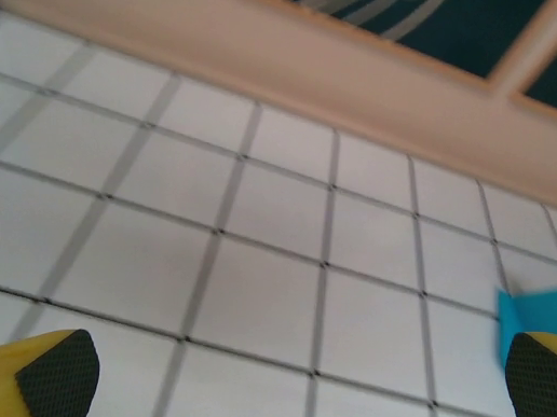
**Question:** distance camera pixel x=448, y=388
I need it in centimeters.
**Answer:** That's 34.5 cm.

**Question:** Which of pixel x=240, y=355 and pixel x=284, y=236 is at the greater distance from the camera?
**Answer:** That's pixel x=284, y=236.

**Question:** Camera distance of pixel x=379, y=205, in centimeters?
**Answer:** The camera is 45.8 cm from pixel x=379, y=205.

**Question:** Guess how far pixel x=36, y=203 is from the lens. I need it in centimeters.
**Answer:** 34.2 cm.

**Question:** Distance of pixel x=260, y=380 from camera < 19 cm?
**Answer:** Nope

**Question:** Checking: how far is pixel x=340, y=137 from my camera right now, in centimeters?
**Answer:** Its depth is about 51.5 cm.

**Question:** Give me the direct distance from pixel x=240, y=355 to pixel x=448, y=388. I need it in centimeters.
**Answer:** Straight line: 17.4 cm.

